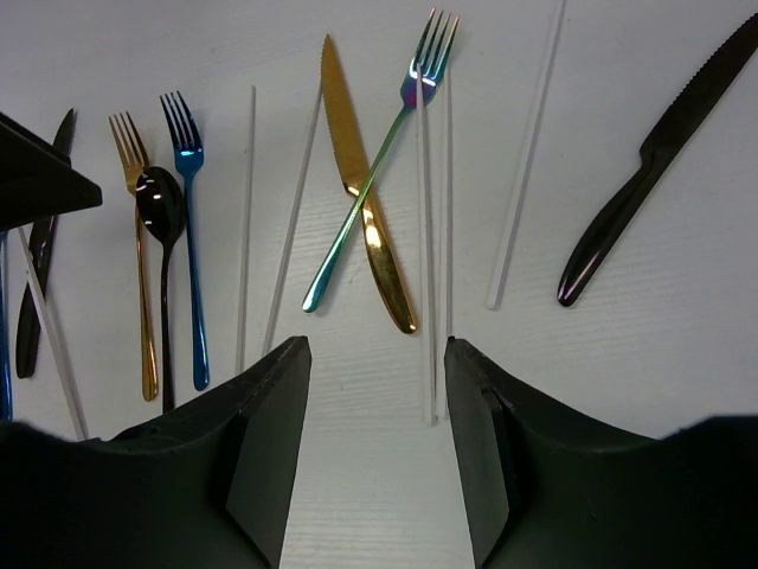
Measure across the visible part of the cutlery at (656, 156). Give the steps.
Physical size ~ 1.8 cm
Endpoints: (641, 146), (668, 165)
Size in the image = sqrt((668 - 641)**2 + (165 - 146)**2) = 33 px
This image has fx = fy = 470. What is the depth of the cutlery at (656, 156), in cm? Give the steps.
Distance from the camera = focal length * physical size / size in the image = 470 * 1.8 / 33 = 25.6 cm
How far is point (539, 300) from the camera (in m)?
0.276
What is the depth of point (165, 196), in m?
0.323
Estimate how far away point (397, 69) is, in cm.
31.4
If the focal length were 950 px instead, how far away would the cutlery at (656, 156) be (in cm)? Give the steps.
Distance from the camera = focal length * physical size / size in the image = 950 * 1.8 / 33 = 51.8 cm
